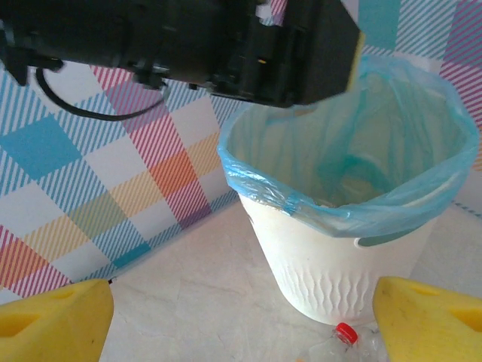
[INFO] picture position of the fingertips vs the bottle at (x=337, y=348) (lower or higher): higher
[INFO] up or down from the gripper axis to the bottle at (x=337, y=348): down
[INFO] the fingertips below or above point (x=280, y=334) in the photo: above
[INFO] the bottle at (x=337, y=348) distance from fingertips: 0.434 metres
